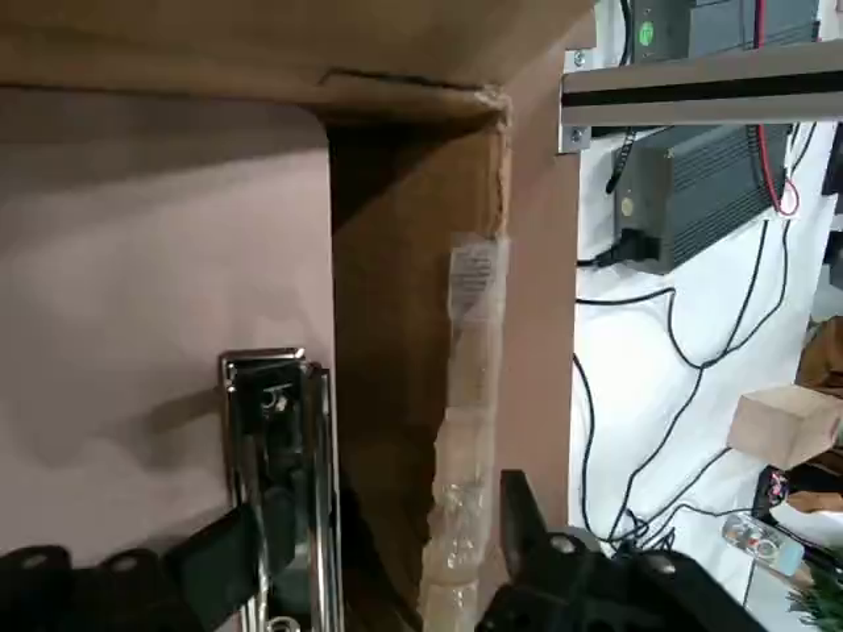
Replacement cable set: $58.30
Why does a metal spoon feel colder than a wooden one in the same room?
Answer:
Metal conducts heat away from your hand faster than wood does.
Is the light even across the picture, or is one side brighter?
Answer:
The right side is brighter
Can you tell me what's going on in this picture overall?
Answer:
A robot gripper's dark fingers reach over an open cardboard box that holds a flat, pale pinkish-brown board with shiny metal hardware on it. To the right is a white surface with grey electronic units, tangled black cables and a few other odds and ends.
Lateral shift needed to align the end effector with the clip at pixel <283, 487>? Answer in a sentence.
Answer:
Taken left-right from the claw, the clip at pixel <283, 487> is located 1.2 in to the left.
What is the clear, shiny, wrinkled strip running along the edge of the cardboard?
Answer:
It looks like clear packing tape.
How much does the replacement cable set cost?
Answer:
$58.30
